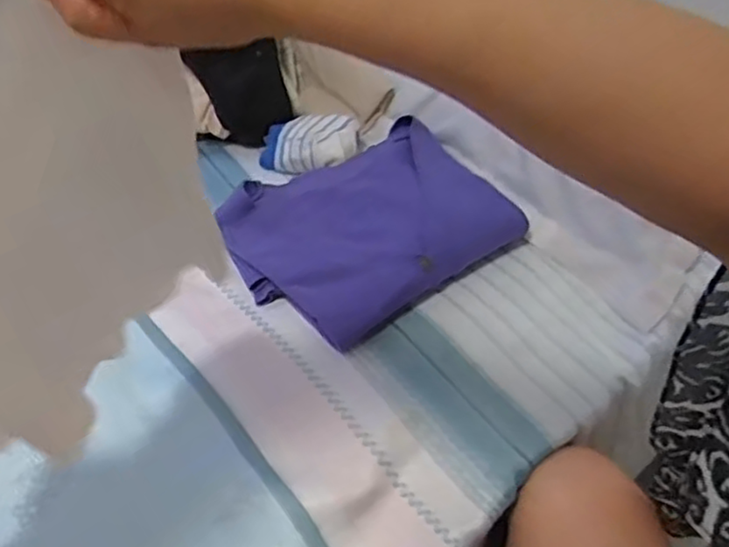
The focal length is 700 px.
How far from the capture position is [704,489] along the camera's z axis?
0.309 m

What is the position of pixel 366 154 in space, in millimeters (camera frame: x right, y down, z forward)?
(2, -122, 718)

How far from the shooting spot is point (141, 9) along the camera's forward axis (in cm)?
26.2

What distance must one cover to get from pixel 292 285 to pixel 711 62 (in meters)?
0.426

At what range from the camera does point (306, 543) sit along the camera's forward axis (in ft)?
1.577

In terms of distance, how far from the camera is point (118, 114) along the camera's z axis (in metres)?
0.354

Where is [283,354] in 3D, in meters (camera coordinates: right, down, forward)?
(-0.068, 0.069, 0.590)

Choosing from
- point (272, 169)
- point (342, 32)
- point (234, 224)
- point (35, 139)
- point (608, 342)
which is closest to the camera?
point (342, 32)

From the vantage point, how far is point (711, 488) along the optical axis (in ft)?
1.000

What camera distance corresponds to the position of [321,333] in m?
0.596

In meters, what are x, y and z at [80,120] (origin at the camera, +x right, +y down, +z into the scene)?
(-0.141, -0.076, 0.347)

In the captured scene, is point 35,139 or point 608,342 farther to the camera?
point 608,342

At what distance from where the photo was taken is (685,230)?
0.274 metres

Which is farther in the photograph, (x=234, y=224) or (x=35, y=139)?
(x=234, y=224)

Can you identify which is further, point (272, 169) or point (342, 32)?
point (272, 169)

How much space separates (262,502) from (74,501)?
138mm

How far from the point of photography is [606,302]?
0.622 meters

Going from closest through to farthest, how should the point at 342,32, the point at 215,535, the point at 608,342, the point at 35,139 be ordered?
the point at 342,32 < the point at 35,139 < the point at 215,535 < the point at 608,342

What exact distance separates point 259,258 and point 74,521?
10.37 inches

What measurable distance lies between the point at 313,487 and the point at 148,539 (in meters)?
0.120

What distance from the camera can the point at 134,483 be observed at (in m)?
0.509

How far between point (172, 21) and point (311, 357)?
0.360 metres

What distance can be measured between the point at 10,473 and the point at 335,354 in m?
0.267
